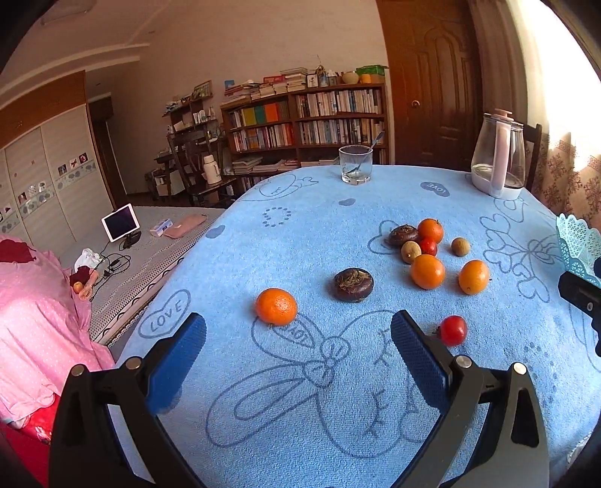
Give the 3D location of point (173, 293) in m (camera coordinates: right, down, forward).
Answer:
(-0.159, 0.059, 0.260)

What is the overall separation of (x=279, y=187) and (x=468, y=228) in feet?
1.282

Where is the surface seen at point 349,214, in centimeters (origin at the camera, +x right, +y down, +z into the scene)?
(8.4, -5.5, 37.2)

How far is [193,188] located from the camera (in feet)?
6.387

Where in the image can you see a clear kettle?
(498, 158)

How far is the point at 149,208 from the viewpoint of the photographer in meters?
1.724

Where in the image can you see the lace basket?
[579, 248]

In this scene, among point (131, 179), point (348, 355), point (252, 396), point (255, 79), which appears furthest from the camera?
point (131, 179)

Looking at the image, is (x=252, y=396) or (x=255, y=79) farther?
(x=255, y=79)

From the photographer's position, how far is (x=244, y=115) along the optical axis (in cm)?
207.5

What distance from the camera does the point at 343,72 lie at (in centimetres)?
152.6

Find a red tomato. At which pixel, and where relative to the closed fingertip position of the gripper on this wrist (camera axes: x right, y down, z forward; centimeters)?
[453,329], offset (13.6, 3.7, 2.8)

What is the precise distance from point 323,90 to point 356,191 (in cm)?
170.5

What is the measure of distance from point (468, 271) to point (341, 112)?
1900mm

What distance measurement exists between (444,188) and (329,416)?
49.1 centimetres

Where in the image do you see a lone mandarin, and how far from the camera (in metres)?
(276,306), 0.203 metres

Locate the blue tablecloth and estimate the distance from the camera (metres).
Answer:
[301,405], 0.147 metres

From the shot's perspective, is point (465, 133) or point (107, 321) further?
point (465, 133)

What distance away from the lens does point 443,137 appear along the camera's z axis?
155.5 centimetres

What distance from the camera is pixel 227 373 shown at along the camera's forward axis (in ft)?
0.572

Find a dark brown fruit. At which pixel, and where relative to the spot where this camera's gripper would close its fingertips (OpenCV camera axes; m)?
[353,284], offset (0.055, 0.003, 0.094)

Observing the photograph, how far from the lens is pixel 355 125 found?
170.9cm

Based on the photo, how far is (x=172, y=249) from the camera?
1.043 metres
